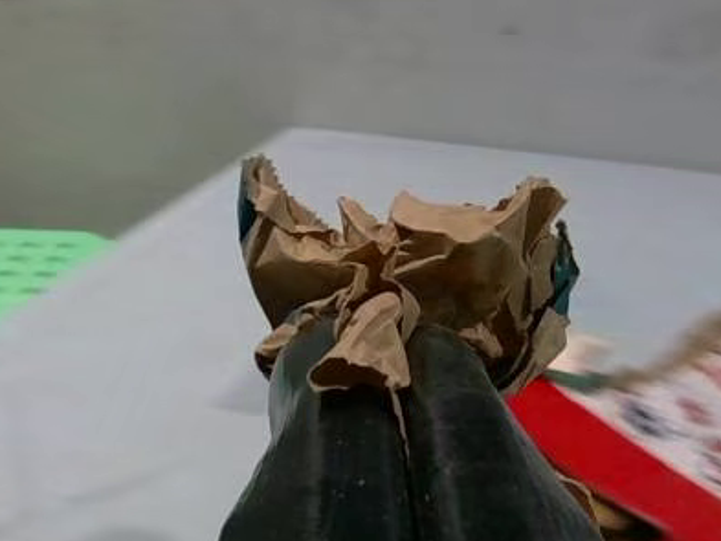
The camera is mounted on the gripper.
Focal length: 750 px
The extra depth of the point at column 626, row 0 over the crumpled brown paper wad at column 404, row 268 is 73.2 cm.
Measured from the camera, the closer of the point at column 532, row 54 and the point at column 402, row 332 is the point at column 402, row 332.
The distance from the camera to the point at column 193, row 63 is 84.7 cm.
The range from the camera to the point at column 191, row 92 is 85.6 cm.
